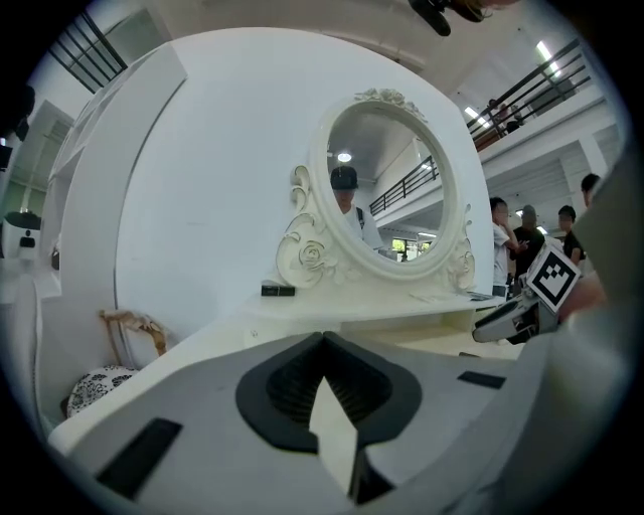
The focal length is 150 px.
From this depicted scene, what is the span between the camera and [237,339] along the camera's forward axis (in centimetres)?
26.6

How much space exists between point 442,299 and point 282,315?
1.287ft

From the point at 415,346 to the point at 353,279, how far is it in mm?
212

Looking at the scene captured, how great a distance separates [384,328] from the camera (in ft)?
1.208

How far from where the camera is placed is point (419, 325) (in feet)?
1.237

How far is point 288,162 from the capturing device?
0.367m

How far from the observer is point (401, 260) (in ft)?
1.289

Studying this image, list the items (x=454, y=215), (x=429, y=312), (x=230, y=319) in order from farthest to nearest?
(x=454, y=215) > (x=230, y=319) > (x=429, y=312)

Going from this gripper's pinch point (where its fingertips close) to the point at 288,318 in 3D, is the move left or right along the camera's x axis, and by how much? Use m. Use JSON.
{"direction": "left", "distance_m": 0.058}

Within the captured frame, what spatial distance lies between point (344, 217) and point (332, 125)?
0.288m

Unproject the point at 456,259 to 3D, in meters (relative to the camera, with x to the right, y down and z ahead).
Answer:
(0.441, 0.014, 0.394)

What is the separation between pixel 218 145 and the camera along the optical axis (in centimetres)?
36.4

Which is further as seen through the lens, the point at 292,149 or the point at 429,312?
the point at 292,149

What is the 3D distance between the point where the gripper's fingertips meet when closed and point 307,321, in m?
0.140

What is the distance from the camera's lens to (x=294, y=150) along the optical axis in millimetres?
368

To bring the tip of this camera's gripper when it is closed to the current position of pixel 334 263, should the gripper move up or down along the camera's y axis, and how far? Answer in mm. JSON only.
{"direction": "up", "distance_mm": 33}

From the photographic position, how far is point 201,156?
0.361m

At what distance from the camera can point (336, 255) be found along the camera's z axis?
1.198 feet

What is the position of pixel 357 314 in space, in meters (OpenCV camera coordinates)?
(0.066, 0.104, 0.250)

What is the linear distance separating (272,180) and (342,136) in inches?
10.85

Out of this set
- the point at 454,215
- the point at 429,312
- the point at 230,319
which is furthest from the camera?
the point at 454,215

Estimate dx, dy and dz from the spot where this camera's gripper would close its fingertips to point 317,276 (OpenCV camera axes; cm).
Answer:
(-1.4, -0.3, 24.6)

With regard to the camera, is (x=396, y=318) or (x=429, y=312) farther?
(x=396, y=318)

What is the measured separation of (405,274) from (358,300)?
0.142 meters

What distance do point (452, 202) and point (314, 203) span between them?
0.477 meters

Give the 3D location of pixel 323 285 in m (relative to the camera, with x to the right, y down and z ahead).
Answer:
(0.009, 0.074, 0.361)
